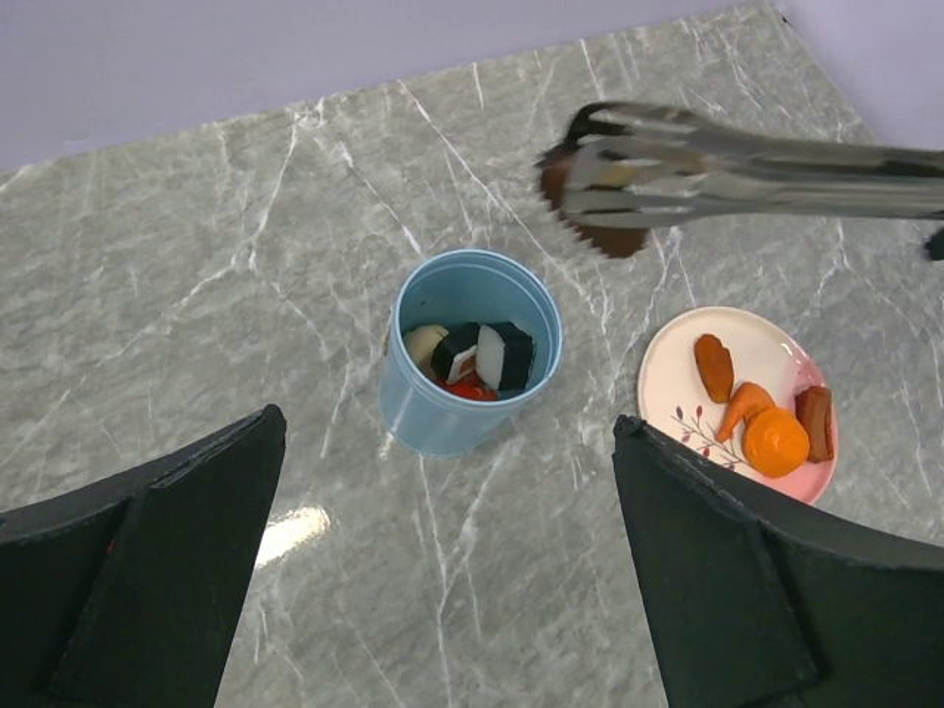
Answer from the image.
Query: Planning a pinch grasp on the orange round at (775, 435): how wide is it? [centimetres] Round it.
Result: Around 6 cm.
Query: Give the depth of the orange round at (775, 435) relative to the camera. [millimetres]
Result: Around 508 mm.
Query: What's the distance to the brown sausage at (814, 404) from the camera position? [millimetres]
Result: Around 546 mm.
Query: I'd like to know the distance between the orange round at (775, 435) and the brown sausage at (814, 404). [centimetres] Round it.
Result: Around 7 cm.
